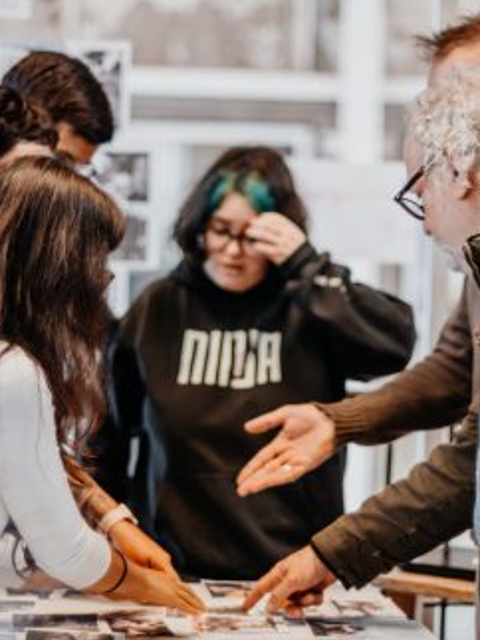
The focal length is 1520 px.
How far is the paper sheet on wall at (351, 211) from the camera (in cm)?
408.2
